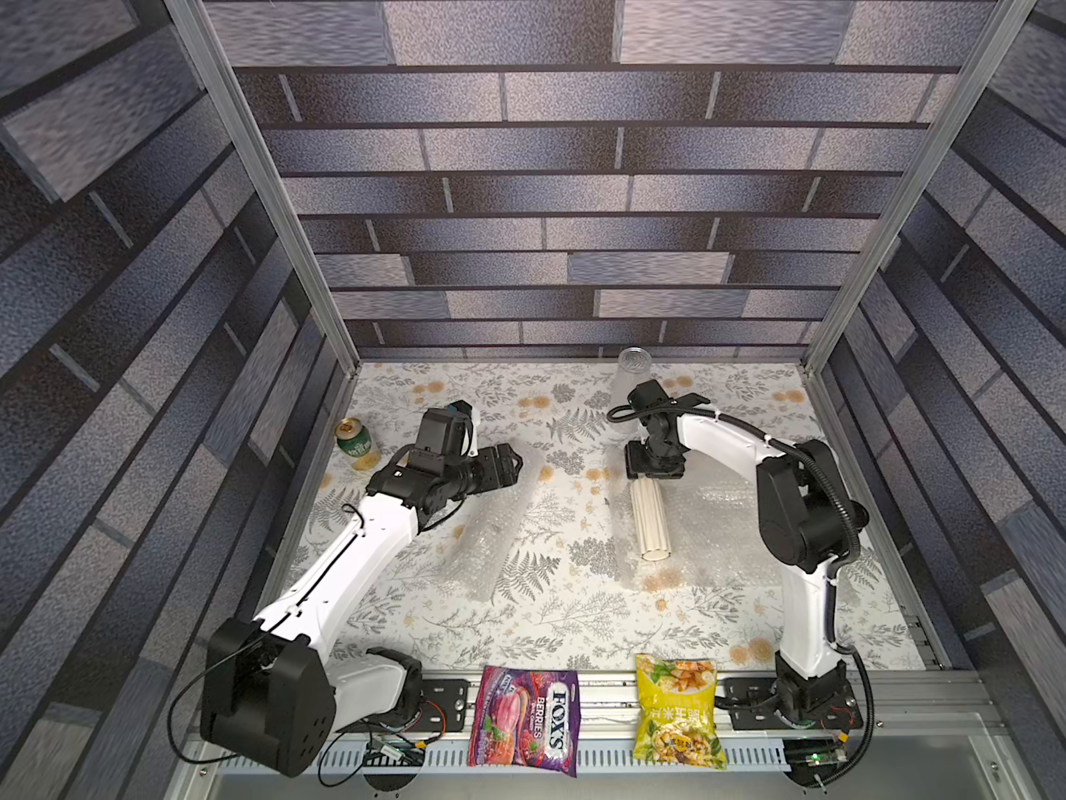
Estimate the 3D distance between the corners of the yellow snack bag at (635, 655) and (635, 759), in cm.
13.7
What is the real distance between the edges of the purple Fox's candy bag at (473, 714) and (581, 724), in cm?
16.4
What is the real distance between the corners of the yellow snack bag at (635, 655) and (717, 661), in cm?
12.9
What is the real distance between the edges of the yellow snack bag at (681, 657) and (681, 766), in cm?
14.2
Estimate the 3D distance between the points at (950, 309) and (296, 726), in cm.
108.6
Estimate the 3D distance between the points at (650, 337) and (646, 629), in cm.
69.0
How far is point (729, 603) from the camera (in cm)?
86.0
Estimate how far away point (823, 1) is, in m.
0.726
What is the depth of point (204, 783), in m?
0.702
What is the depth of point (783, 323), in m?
1.202
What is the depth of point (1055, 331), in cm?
65.2
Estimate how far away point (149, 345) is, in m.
0.648
